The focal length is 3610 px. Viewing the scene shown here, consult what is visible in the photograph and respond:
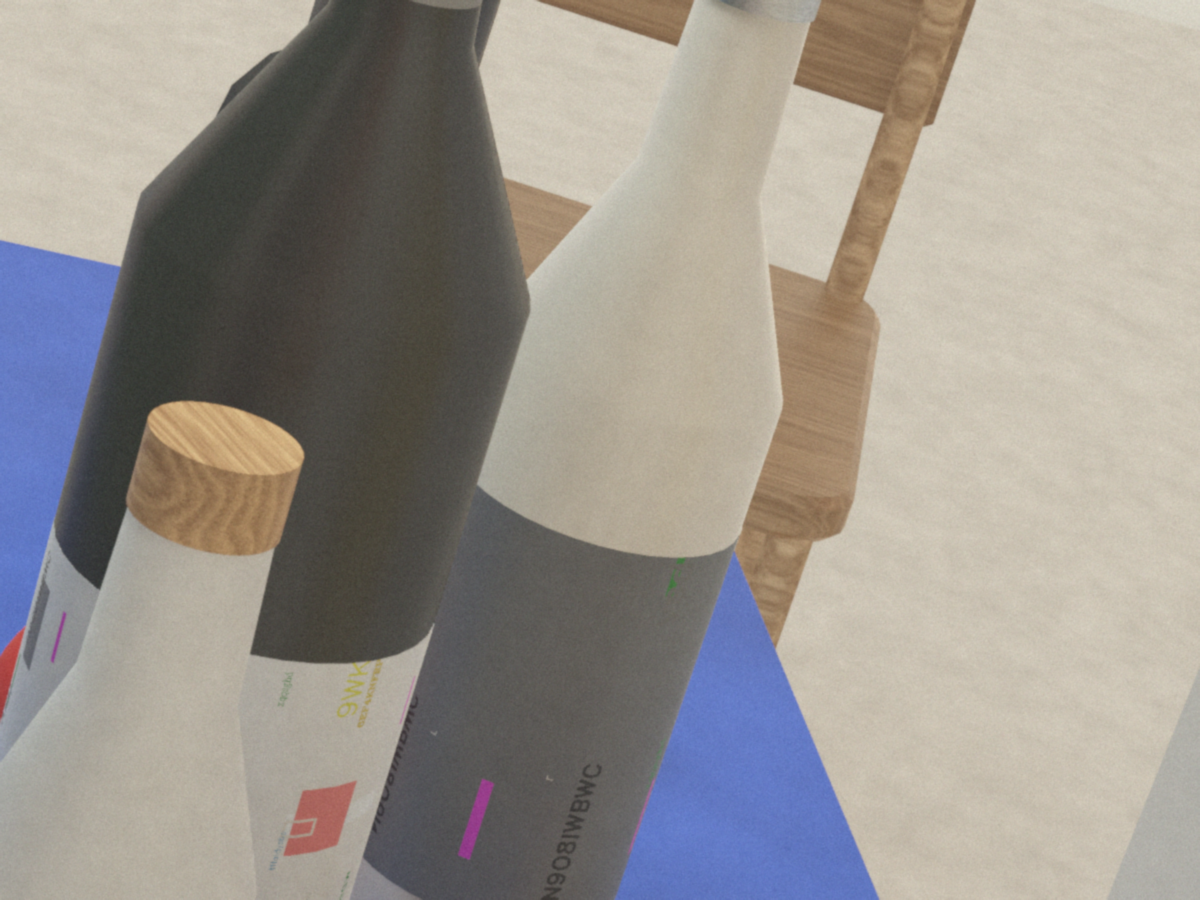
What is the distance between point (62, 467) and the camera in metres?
1.209

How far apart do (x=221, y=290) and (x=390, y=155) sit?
0.045 meters

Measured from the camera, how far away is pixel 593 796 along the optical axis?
92.4 cm

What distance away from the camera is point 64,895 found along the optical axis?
683 mm

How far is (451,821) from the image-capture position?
0.924 m

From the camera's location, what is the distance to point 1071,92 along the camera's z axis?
5.139 metres

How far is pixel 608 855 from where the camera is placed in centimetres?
94.0

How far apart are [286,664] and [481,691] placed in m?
0.144

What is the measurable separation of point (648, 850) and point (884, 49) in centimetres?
140.3

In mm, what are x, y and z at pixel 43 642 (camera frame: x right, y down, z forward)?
(-122, 42, 795)

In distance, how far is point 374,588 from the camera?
77.5 centimetres

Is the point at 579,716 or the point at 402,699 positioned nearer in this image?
the point at 402,699

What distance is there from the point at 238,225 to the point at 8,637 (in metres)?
0.369

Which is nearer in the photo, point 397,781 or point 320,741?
point 320,741

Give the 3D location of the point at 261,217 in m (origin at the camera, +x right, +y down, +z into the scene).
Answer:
(-0.070, -0.048, 0.746)

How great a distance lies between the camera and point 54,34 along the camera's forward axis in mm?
4014

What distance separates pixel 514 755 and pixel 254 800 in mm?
139

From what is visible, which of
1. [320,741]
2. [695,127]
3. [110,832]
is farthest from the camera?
[695,127]

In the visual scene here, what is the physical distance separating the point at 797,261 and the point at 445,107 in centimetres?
331.4

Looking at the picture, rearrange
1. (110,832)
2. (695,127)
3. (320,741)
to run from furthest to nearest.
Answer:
(695,127) → (320,741) → (110,832)

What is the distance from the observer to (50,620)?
2.599 feet

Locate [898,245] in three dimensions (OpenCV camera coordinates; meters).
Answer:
(0.349, -0.239, 4.223)
